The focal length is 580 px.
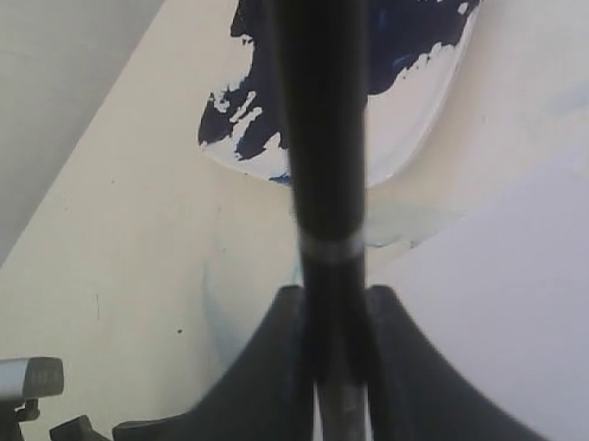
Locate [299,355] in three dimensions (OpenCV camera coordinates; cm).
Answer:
(0.1, 2.2, 9.6)

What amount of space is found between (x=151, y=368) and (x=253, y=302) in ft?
0.468

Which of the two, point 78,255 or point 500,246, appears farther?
point 78,255

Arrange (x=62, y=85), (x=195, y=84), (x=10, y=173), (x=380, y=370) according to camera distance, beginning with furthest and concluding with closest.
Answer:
1. (x=10, y=173)
2. (x=62, y=85)
3. (x=195, y=84)
4. (x=380, y=370)

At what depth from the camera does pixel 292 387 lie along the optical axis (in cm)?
8.7

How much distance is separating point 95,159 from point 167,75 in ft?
0.575

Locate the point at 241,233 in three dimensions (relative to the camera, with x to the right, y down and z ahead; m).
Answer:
(-0.038, 0.009, 0.429)

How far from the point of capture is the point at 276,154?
0.400m

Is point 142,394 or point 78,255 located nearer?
point 142,394

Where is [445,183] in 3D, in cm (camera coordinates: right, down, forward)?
(7.6, -1.8, 29.0)

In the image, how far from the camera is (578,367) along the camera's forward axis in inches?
8.81

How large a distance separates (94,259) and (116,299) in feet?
0.294

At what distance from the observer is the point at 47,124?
0.841 metres

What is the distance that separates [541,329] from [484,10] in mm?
161

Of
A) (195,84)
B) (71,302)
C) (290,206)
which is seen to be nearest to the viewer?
(290,206)

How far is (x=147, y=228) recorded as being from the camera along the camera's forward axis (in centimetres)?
55.6

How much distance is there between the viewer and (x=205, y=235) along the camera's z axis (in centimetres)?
47.0

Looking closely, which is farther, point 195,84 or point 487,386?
point 195,84

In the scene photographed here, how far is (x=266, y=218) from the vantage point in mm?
408

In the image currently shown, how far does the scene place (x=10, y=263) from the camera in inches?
35.71

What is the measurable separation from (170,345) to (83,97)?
478 millimetres

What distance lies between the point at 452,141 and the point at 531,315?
95 mm

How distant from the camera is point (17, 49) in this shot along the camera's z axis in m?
0.735
